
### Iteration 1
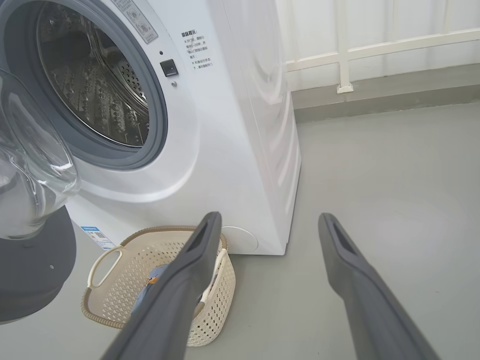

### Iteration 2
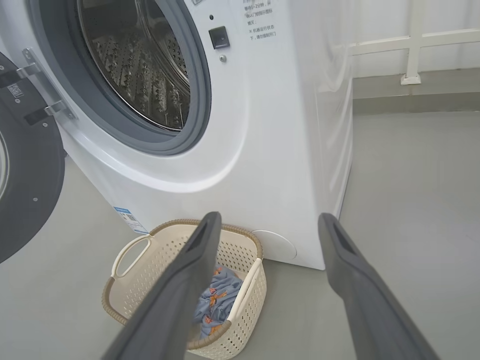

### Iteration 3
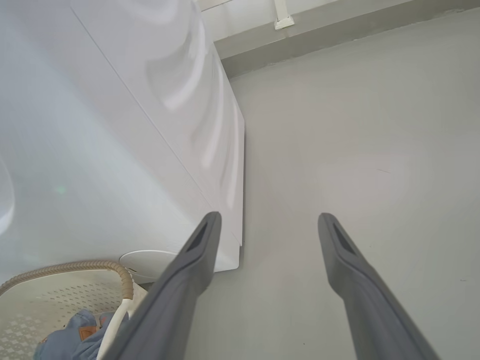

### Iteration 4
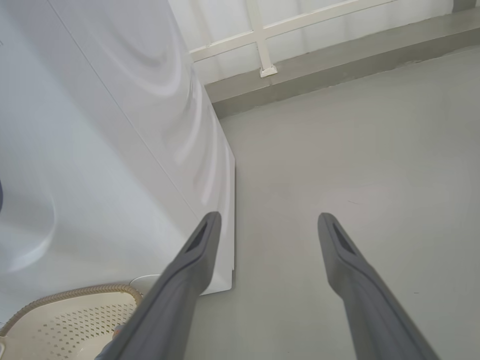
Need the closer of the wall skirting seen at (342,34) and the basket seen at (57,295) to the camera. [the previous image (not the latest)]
basket

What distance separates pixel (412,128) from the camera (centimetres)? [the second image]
85.0

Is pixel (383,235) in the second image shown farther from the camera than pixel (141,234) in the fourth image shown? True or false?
true

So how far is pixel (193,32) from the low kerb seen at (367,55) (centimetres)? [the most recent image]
70.1

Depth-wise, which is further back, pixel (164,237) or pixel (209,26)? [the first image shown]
pixel (164,237)

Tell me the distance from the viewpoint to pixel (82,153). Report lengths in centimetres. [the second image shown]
59.5

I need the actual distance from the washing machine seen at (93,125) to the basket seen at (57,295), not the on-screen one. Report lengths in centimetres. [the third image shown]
37.3

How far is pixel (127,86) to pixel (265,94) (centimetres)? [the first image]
49.3

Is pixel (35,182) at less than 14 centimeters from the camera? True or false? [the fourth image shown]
false

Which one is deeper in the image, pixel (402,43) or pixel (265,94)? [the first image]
pixel (402,43)

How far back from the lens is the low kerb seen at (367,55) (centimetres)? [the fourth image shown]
92.8

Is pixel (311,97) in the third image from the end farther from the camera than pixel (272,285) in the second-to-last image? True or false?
false

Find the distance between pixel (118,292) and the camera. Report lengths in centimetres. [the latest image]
40.7

